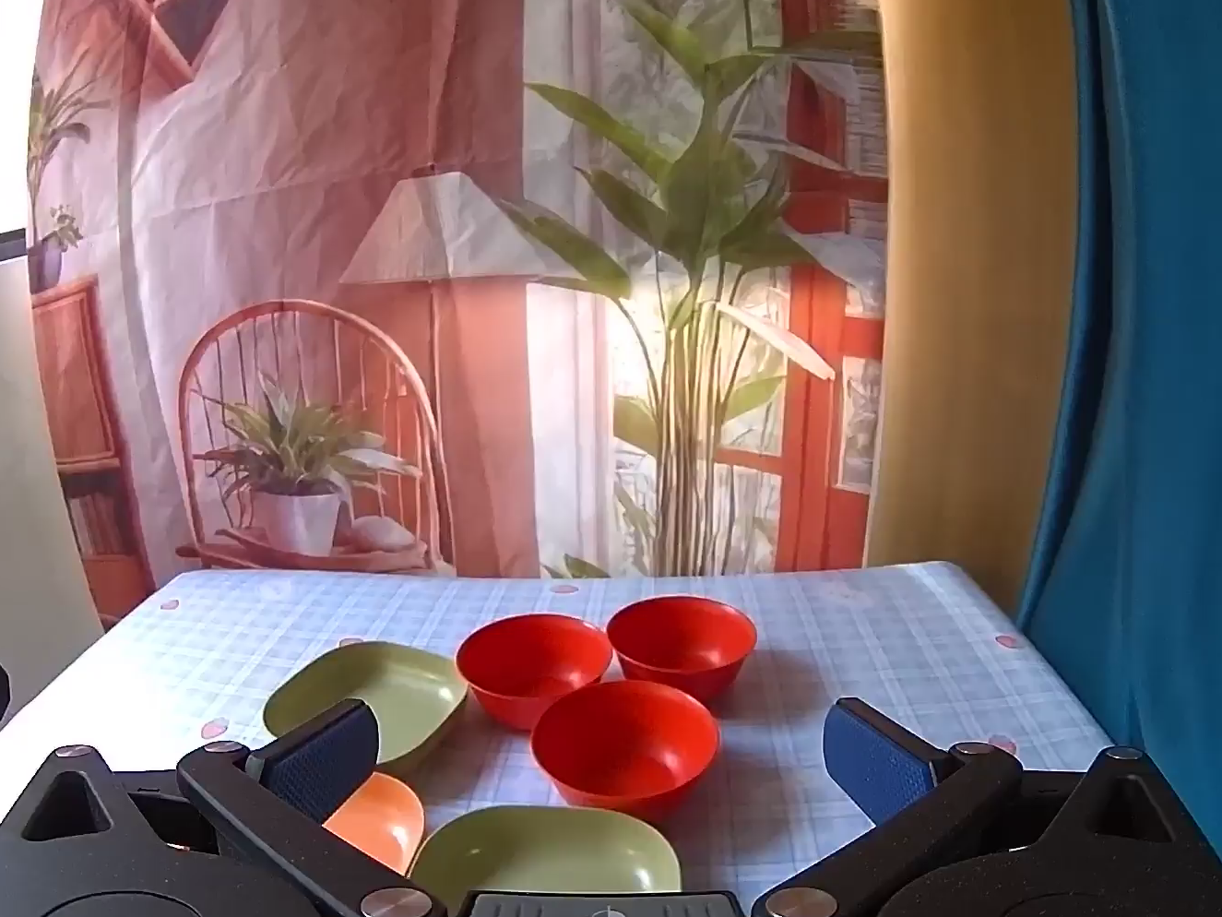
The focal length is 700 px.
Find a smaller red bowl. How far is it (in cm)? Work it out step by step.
Pixel: (691, 644)
Edge pixels: (611, 619), (742, 661)
Size in pixels = √((742 − 611)² + (661 − 619)²) = 138 px
Real size ≈ 11.6 cm
Depth = focal length × real size ÷ size in pixels = 700 × 11.6 ÷ 138 = 58.8 cm
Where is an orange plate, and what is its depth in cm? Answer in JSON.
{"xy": [379, 818], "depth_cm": 41.1}
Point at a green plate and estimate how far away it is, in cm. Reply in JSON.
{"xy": [512, 848], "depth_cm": 39.9}
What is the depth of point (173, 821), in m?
0.076
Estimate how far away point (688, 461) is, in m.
0.805
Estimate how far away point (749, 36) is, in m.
0.596
